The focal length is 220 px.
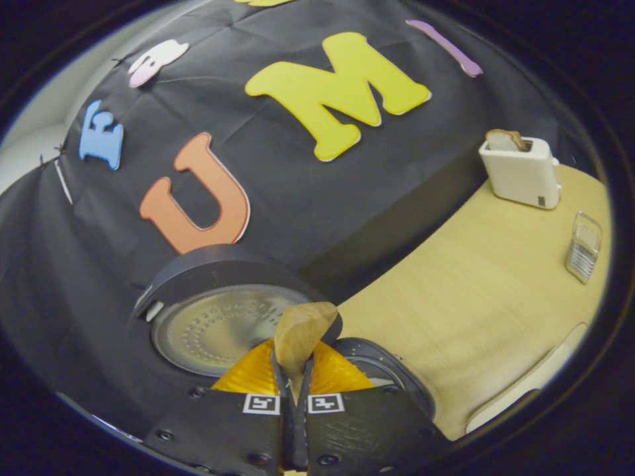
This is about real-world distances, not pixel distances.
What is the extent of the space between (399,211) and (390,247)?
0.385 ft

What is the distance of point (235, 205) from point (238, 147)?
166 mm

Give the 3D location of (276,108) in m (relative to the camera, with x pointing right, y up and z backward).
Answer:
(-0.081, 0.352, -0.426)

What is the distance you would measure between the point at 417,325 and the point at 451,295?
0.11m

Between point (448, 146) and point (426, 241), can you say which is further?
point (426, 241)

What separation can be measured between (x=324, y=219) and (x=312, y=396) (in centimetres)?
48.7

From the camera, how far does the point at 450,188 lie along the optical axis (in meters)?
0.51

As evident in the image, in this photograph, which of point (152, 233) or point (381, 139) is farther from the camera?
point (152, 233)

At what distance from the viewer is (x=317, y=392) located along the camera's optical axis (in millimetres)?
71

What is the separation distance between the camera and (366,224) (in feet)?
1.78

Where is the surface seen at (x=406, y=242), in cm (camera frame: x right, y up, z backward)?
(25.1, -1.0, -57.9)

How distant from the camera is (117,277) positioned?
53.2cm

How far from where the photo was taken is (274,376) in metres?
0.08

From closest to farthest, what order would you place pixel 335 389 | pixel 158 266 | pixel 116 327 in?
pixel 335 389 → pixel 116 327 → pixel 158 266

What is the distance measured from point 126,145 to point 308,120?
566mm

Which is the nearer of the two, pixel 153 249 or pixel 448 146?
pixel 448 146

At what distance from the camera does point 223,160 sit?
0.47m

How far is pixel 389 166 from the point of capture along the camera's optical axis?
1.593ft

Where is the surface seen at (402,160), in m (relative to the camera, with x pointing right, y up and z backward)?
(0.212, 0.216, -0.479)

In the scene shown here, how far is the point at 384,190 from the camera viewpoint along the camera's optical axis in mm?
509

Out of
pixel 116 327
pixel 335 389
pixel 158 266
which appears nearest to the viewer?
pixel 335 389

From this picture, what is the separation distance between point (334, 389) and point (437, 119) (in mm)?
637

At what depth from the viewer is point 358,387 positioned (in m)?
0.07
